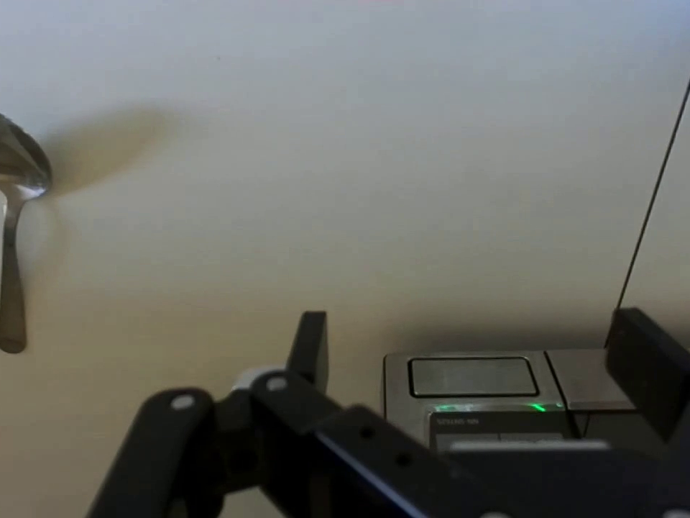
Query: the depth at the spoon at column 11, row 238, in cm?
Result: 28.7cm, roughly.
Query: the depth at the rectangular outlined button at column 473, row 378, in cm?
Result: 27.6cm, roughly.
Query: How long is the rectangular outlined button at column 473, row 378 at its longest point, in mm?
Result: Somewhere around 65mm.
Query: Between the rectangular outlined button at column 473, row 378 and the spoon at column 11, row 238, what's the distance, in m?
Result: Around 0.260m.
